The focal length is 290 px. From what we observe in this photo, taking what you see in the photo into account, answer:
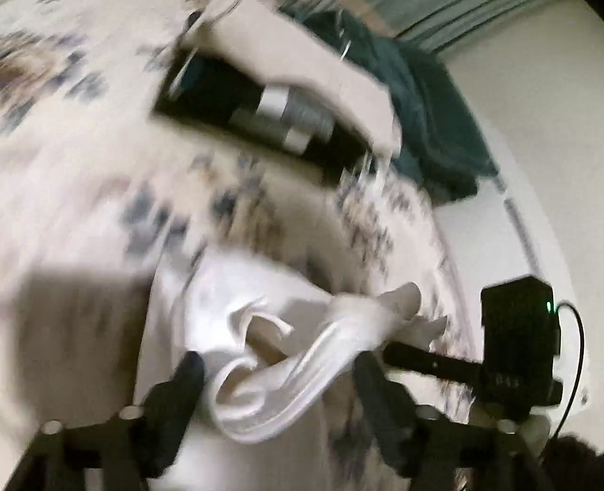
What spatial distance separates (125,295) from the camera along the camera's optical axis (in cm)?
18.7

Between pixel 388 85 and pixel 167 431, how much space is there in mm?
890

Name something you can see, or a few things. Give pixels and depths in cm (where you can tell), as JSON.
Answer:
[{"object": "floral bedspread", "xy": [40, 186], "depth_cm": 16.2}, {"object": "teal garment", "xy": [426, 115], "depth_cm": 80.2}, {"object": "small white garment", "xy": [275, 384]}]

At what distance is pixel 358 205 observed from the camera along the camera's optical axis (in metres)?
0.547

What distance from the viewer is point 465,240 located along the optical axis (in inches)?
41.03

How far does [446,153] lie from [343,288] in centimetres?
68.0

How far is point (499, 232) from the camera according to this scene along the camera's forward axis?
0.946 m

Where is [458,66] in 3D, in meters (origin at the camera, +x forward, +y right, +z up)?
(1.250, 0.937, 1.069)

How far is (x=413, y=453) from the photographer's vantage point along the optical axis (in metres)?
0.060

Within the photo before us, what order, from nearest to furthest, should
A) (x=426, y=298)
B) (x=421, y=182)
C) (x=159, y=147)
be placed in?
(x=159, y=147) < (x=426, y=298) < (x=421, y=182)

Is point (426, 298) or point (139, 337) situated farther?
point (426, 298)

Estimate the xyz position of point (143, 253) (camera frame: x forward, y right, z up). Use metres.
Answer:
(0.213, -0.131, -0.005)

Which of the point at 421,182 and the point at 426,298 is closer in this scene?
the point at 426,298

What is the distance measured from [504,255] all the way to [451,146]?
0.469m

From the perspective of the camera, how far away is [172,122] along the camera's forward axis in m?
0.299

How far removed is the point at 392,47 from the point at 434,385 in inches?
39.56

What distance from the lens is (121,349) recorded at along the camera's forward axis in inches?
6.58

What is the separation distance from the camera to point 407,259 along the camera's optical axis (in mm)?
631
